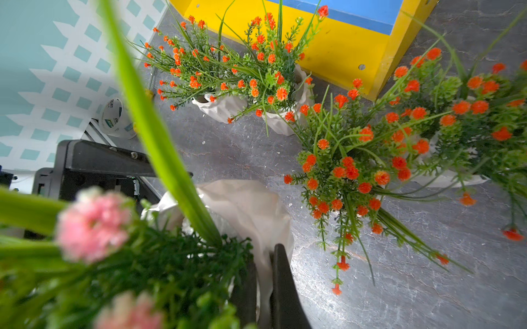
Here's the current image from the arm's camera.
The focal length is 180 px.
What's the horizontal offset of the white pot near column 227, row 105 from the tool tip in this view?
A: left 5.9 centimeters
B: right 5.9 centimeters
A
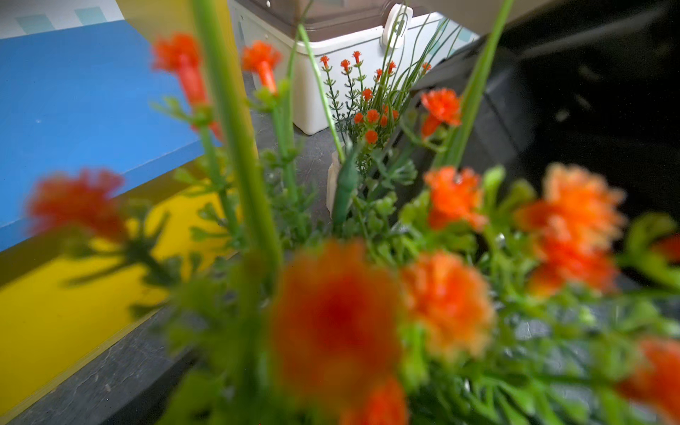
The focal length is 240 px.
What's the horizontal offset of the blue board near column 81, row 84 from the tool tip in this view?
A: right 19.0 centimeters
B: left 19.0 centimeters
B
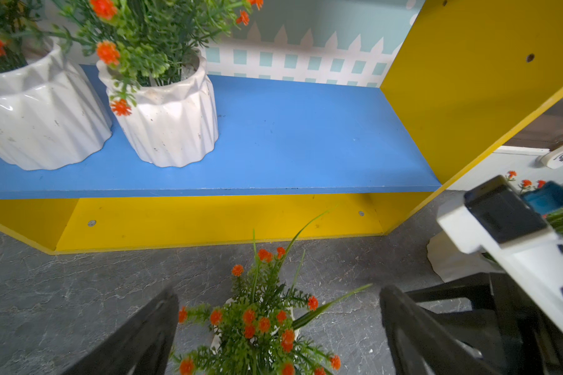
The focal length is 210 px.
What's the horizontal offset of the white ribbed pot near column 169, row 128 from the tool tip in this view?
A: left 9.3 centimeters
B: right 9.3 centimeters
A
